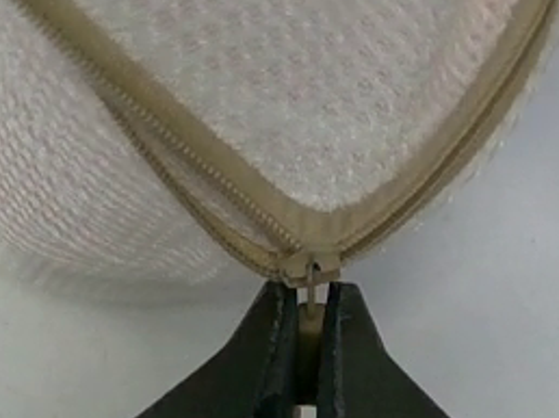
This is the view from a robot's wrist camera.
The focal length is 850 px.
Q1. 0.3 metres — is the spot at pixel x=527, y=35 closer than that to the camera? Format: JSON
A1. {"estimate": true}

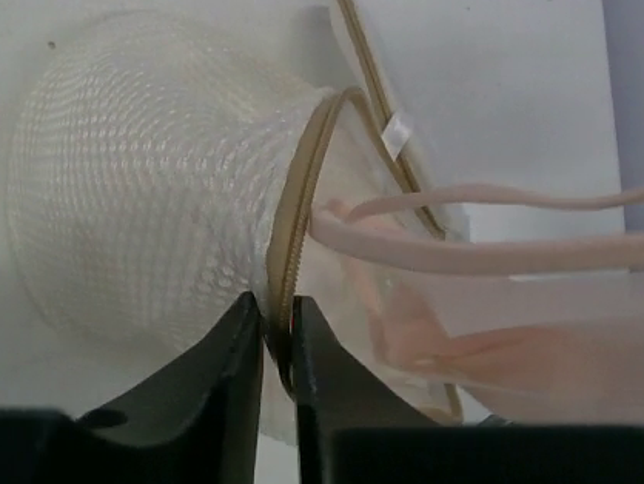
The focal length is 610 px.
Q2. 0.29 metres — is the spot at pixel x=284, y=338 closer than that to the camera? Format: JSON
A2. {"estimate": true}

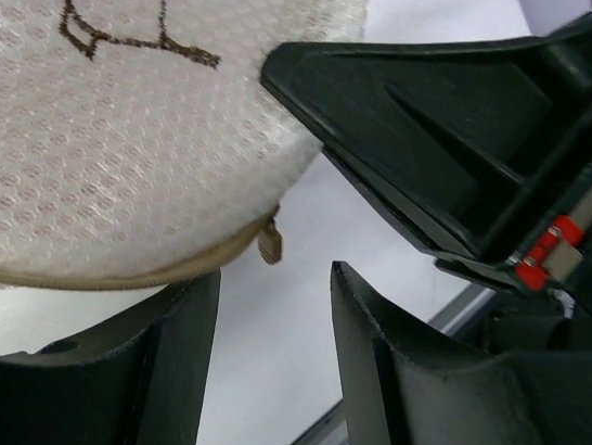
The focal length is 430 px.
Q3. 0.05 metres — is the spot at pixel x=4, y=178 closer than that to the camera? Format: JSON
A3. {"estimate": false}

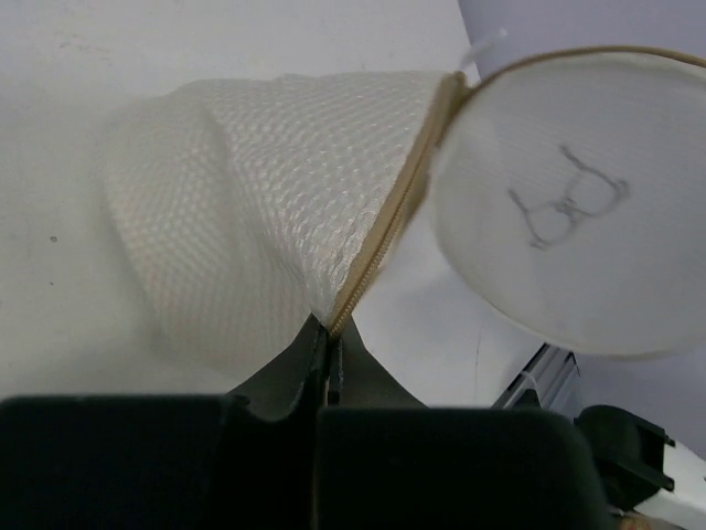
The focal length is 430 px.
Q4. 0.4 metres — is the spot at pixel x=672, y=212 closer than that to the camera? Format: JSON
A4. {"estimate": true}

